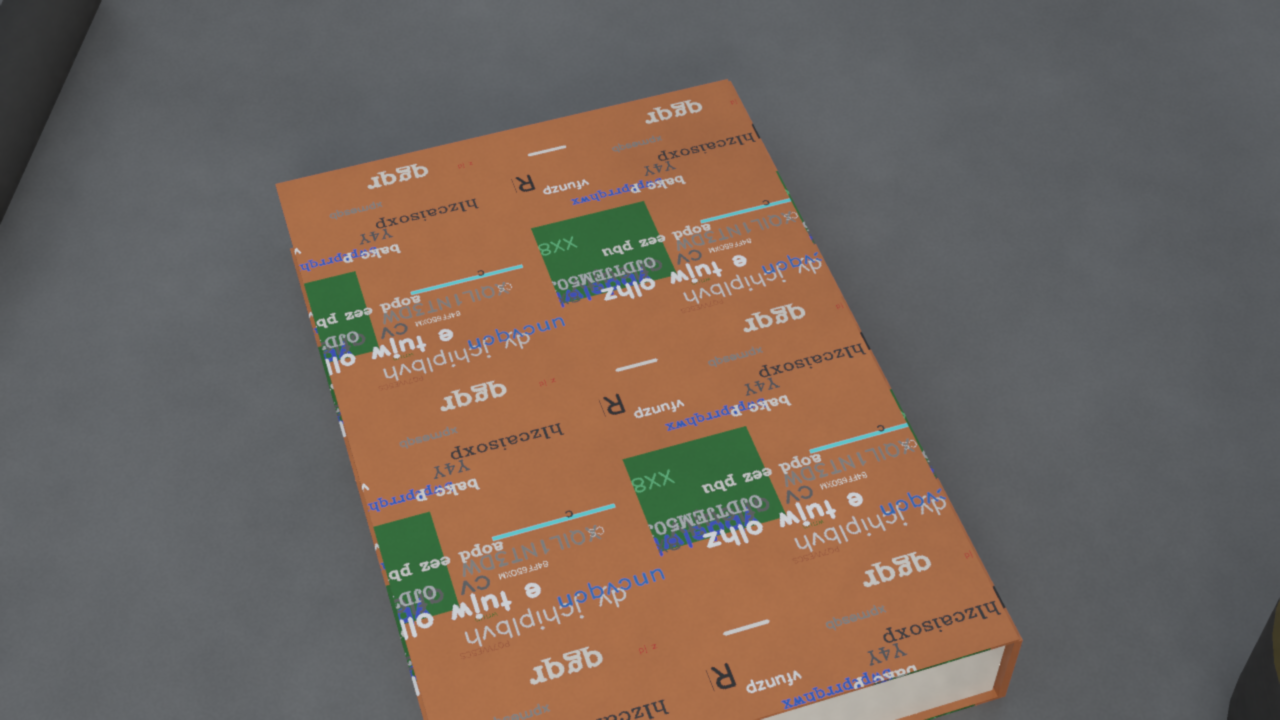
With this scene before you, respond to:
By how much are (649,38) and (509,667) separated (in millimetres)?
231

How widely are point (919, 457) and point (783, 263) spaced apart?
6.6 cm

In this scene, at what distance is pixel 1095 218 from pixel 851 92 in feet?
0.266

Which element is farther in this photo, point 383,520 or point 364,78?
point 364,78

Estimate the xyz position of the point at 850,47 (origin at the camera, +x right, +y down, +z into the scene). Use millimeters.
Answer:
(63, -93, 555)

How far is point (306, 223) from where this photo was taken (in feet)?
1.560

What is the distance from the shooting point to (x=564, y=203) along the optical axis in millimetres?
480

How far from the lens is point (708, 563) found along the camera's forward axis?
0.411 meters

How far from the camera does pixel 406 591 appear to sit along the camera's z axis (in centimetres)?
40.7

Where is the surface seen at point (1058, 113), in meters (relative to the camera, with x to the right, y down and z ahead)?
(0.121, -0.071, 0.537)

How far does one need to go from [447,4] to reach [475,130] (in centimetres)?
5.6

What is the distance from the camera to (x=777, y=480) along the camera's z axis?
0.425m

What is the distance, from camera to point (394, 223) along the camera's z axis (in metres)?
0.475

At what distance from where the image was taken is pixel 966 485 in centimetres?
45.6

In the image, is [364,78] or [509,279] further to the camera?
[364,78]

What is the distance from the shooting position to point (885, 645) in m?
0.398

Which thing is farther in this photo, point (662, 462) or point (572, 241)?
point (572, 241)

